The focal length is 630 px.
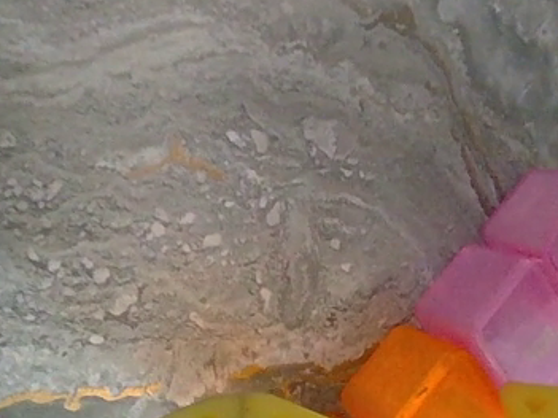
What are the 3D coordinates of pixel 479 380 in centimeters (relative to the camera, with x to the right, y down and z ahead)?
(4.5, 3.9, 14.6)

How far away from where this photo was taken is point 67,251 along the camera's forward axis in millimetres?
120

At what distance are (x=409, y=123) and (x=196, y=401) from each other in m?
0.083

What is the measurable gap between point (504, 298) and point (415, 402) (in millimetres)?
32

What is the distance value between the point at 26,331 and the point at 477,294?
101mm

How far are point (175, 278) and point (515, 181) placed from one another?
0.327 ft

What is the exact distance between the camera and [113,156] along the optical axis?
12.2 cm

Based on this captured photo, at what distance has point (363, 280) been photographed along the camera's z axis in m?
0.156

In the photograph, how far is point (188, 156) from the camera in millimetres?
129

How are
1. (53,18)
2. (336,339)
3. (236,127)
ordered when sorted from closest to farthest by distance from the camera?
(53,18)
(236,127)
(336,339)

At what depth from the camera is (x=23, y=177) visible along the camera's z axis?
114 mm

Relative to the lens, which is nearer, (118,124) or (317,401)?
(118,124)

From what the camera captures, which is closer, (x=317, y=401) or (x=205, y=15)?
(x=205, y=15)

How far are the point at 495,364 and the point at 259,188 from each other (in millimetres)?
68

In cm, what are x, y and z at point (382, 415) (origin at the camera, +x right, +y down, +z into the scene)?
(2.3, 4.6, 14.3)

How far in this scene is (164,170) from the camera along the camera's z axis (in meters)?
0.127

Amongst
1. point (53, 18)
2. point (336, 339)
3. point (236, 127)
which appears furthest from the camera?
point (336, 339)

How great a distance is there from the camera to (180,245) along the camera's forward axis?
0.132 meters

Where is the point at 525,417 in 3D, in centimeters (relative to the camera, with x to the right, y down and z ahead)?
(5.1, 4.3, 13.4)

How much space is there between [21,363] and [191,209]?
4.6 centimetres

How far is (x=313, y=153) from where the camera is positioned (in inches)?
5.65

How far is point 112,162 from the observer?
12.2 centimetres

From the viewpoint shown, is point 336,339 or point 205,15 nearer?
point 205,15
